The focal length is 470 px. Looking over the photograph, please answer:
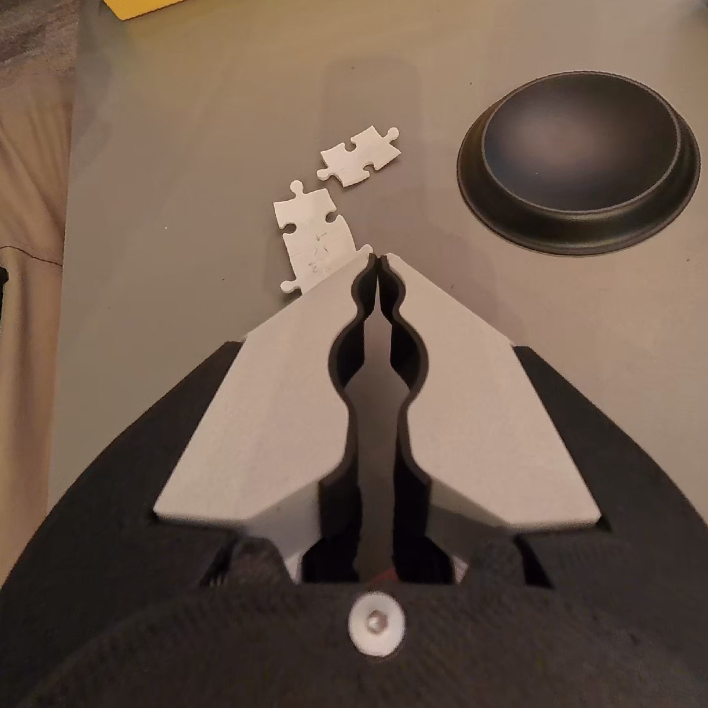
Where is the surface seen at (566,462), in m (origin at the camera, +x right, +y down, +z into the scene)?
(0.033, 0.016, 0.073)

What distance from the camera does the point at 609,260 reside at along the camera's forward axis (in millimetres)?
162

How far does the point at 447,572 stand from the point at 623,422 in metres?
0.070

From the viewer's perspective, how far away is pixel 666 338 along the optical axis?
0.488 ft

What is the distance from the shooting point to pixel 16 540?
0.628ft

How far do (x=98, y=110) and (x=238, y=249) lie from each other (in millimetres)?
153

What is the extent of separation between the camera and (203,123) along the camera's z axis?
0.243m

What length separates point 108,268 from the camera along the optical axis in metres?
0.223

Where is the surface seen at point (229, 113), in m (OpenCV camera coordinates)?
(-0.066, -0.131, 0.241)

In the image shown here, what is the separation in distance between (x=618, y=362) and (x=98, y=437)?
0.193 metres

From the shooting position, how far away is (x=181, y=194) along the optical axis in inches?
9.00

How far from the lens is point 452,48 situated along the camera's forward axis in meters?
0.217

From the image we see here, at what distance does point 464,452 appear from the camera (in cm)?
7.5

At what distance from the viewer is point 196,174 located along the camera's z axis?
23.1 centimetres

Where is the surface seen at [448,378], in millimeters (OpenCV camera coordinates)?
(18, 4, 88)

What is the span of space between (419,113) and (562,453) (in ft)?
0.615
